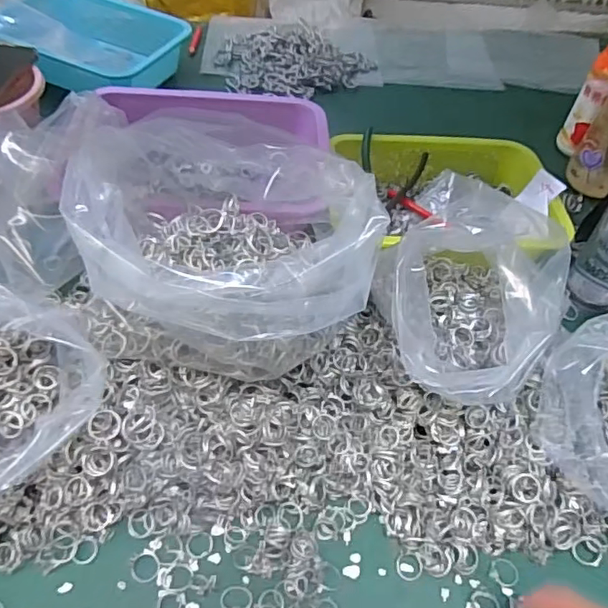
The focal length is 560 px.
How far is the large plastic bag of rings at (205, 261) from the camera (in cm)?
41.9
